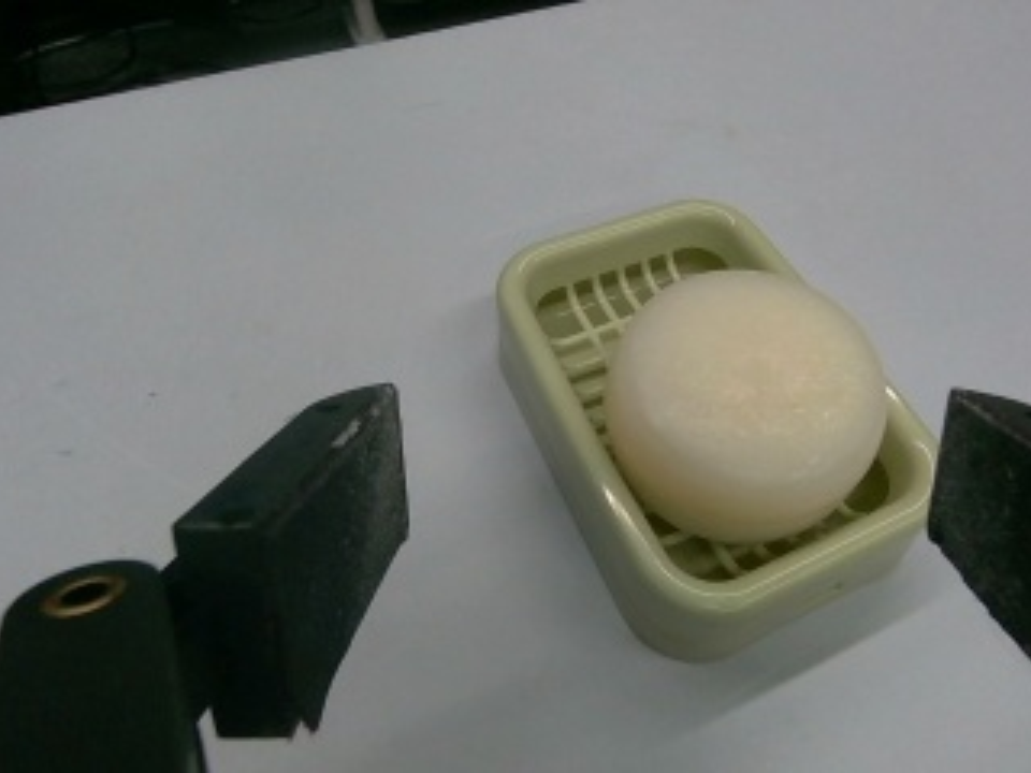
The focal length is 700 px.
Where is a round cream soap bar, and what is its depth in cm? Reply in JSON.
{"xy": [745, 400], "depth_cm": 15.6}
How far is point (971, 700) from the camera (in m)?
0.171
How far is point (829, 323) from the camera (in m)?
0.168
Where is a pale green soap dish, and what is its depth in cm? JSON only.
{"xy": [552, 304], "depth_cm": 21.4}
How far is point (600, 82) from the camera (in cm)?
31.3
